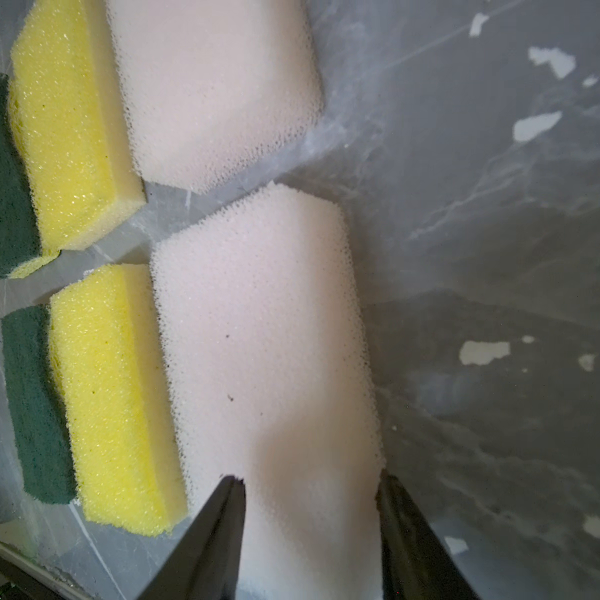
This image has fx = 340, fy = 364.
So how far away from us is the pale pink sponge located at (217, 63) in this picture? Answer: About 105mm.
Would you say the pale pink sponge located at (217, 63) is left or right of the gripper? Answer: Left.
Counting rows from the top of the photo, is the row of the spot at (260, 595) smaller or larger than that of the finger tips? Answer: Larger.
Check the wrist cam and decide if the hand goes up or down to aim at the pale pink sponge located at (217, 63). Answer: Up.
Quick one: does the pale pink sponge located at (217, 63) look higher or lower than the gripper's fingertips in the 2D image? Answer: Higher.
